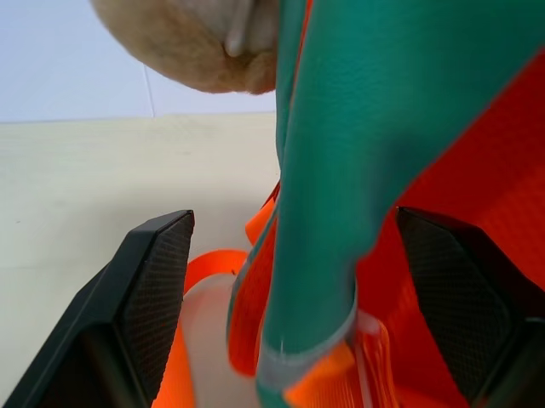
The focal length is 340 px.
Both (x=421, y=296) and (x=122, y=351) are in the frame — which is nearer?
(x=122, y=351)

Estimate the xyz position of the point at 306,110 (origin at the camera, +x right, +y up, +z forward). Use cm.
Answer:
(0.8, 2.0, 7.0)

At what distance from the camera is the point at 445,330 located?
0.077 m

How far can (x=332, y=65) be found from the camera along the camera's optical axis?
65 millimetres

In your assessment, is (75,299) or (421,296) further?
(421,296)

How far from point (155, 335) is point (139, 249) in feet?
0.060

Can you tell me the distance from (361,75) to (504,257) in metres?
0.048

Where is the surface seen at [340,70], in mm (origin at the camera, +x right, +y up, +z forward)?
(14, 26, 65)

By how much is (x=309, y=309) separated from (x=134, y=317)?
1.66 inches

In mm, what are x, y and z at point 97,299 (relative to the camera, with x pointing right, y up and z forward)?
(-31, -17, 60)

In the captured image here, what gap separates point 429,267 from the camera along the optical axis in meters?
0.083

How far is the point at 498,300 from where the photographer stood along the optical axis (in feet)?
0.200

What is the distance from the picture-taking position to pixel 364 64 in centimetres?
6.4

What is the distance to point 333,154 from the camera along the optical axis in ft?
0.229

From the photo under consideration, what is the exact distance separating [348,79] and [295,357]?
76 mm

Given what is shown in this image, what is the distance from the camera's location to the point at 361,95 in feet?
0.216

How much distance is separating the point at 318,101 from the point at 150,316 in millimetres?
56

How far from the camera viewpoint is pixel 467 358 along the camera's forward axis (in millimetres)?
69

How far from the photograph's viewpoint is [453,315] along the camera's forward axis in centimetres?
7.4
